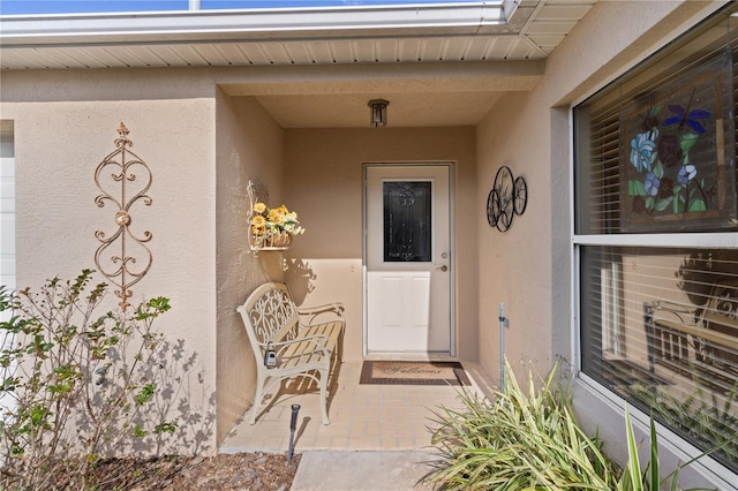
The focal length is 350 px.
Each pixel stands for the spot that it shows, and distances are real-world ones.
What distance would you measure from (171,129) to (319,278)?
1974mm

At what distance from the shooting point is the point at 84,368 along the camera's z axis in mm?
2182

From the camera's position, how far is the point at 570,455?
1381mm

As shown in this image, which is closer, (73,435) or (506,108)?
(73,435)

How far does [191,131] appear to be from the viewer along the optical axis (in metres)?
2.19

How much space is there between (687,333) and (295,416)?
6.33 feet

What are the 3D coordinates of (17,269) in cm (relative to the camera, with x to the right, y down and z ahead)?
(-219, 15, 218)

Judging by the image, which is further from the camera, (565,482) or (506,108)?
(506,108)

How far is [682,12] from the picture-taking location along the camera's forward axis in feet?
4.00

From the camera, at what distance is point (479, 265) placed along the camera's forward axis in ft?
11.6

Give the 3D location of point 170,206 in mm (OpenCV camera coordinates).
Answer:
(-1246, -242, 2184)

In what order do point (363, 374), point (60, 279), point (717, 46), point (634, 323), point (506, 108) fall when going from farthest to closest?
point (363, 374) → point (506, 108) → point (60, 279) → point (634, 323) → point (717, 46)

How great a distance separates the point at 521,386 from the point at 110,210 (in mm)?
2964

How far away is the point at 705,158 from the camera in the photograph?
49.7 inches

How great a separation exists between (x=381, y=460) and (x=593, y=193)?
1937 mm

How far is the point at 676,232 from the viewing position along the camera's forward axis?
53.5 inches

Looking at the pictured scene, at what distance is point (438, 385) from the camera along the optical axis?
3027 mm

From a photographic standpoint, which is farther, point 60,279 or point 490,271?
point 490,271

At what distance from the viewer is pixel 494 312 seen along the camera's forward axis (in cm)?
310

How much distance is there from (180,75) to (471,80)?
183 cm

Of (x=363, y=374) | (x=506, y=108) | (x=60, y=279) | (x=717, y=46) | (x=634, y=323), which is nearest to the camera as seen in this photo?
(x=717, y=46)

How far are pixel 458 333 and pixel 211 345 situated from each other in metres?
2.39

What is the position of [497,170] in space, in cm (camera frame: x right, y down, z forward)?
(109, -64, 296)
